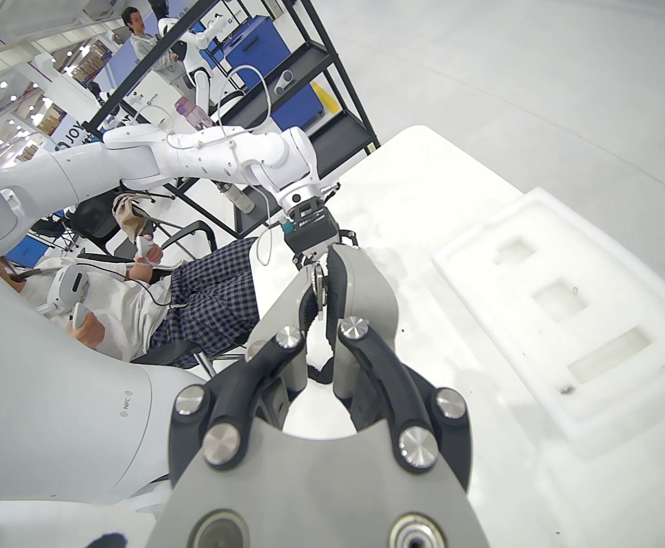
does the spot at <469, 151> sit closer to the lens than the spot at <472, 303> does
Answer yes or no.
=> no
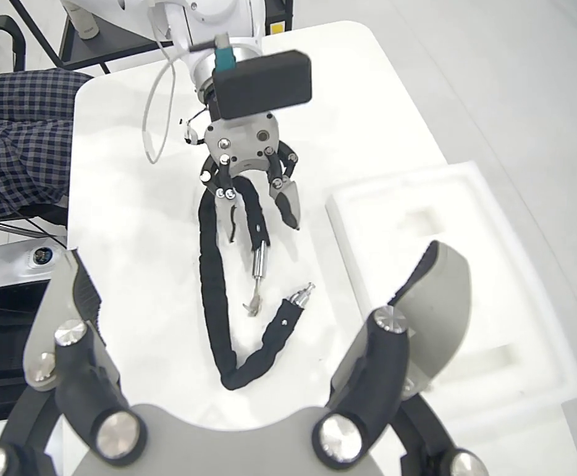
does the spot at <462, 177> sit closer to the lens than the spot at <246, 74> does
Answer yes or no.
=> no
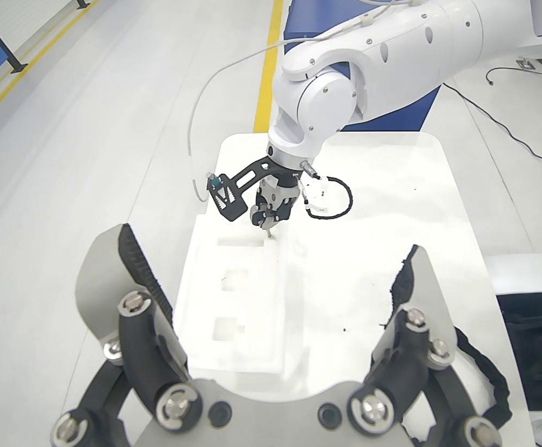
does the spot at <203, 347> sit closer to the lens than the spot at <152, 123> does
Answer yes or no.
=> yes
